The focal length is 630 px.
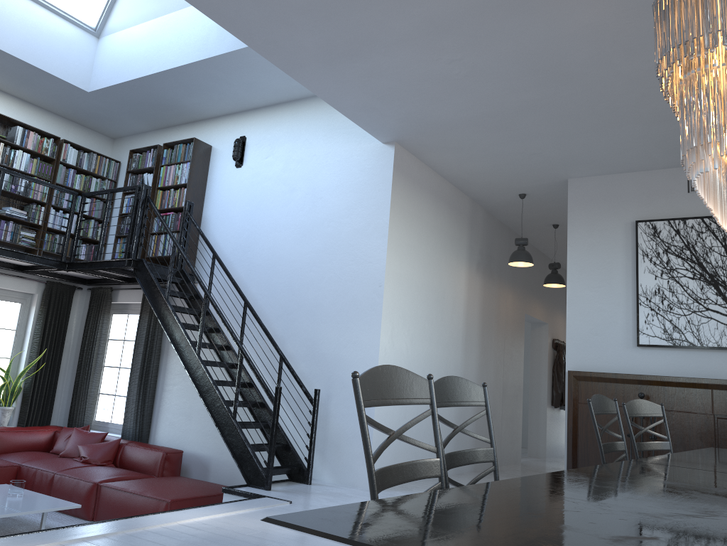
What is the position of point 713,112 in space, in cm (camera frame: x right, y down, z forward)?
(117, -45, 210)

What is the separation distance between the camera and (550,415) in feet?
34.3

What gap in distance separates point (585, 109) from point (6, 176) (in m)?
6.37

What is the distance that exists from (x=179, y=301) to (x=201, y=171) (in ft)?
5.15

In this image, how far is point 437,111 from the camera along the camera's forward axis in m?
5.57

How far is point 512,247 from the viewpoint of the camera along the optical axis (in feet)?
30.3

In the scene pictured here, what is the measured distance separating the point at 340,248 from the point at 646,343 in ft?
10.3

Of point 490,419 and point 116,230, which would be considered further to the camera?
point 116,230

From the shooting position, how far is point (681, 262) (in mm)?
6129

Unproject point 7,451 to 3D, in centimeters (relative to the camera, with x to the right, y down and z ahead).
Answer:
(-398, 228, 703)

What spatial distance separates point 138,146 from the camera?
857 centimetres

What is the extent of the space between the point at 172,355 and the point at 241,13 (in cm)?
436

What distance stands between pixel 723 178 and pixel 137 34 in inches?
252

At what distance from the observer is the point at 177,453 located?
665cm

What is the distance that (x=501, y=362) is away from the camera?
8616 mm

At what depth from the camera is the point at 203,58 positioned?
642 cm

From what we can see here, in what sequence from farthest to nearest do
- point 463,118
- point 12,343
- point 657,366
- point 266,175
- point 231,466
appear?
point 12,343 > point 266,175 > point 231,466 > point 657,366 > point 463,118

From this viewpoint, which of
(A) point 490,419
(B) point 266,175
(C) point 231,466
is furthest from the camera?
(B) point 266,175

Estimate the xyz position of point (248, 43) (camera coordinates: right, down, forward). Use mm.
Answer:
(-853, -1521, 4682)

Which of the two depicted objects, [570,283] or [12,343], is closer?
[570,283]

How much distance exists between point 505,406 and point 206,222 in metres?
4.69

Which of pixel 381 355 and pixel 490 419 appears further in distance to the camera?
pixel 381 355

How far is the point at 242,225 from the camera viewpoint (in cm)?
718
